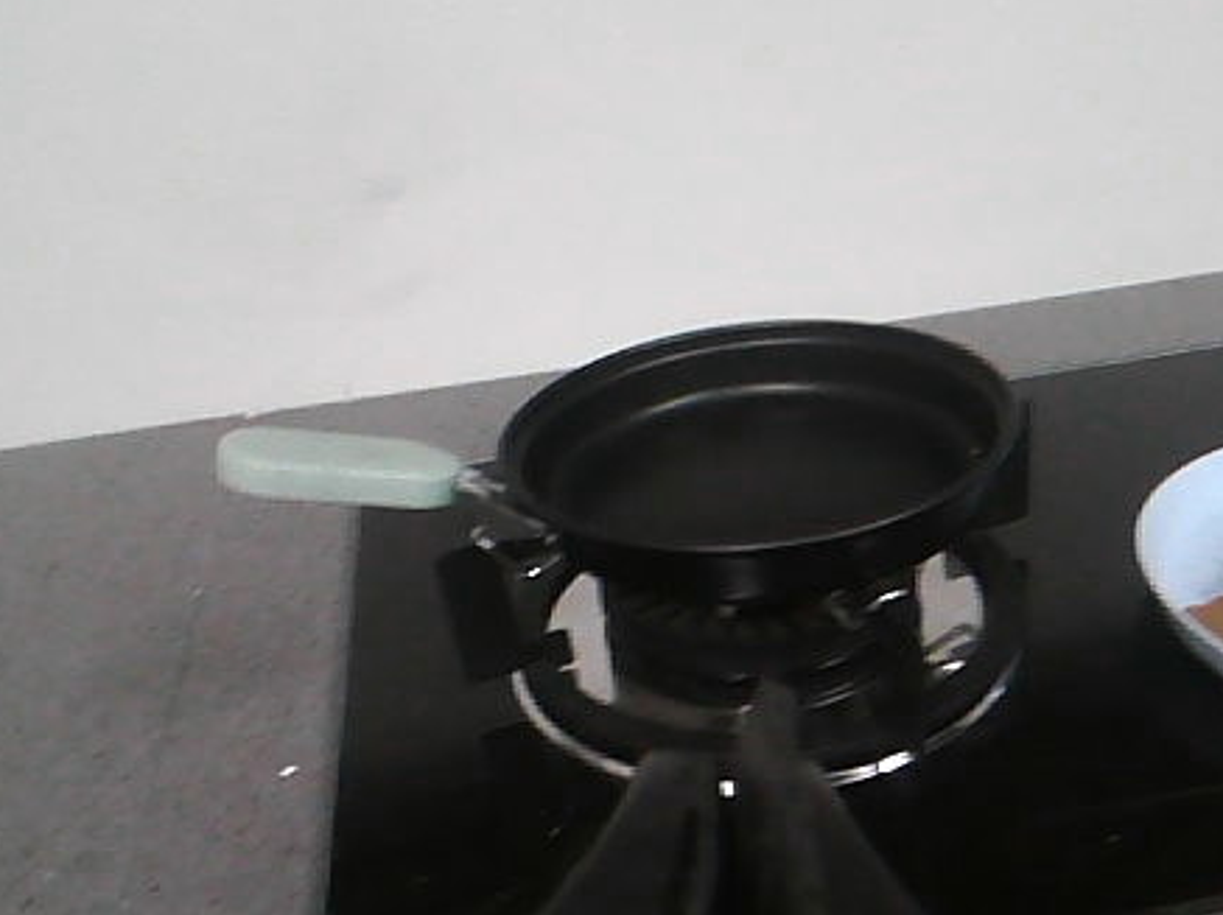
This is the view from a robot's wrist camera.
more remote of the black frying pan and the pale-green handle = The black frying pan
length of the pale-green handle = 2.5 inches
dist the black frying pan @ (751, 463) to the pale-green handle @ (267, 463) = 6.7 inches
